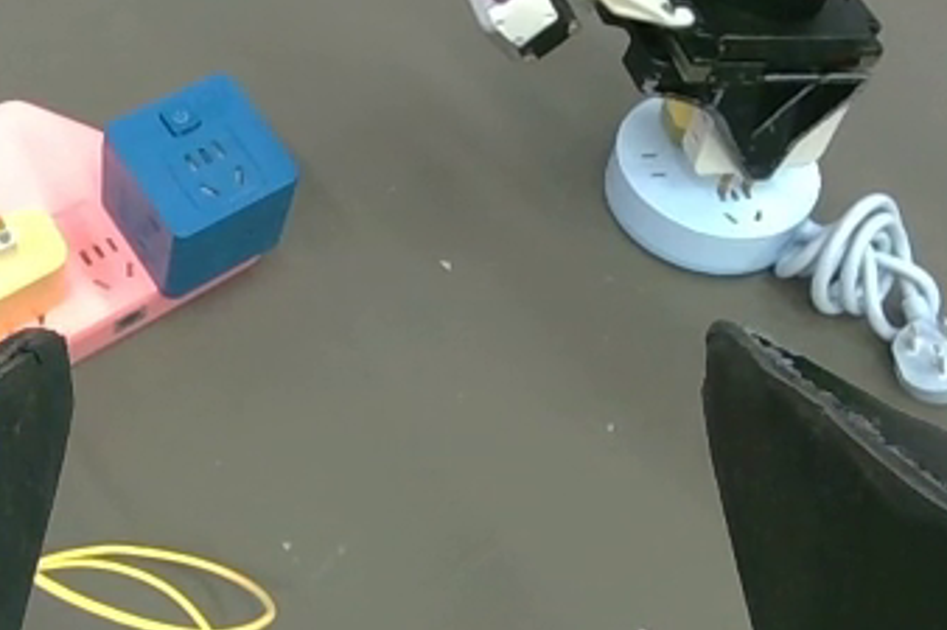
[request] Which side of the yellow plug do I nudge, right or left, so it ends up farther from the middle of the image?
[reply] Right.
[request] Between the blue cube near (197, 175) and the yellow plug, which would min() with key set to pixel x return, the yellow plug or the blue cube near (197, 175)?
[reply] The yellow plug.
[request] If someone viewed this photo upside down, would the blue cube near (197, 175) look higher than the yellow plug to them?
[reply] No.
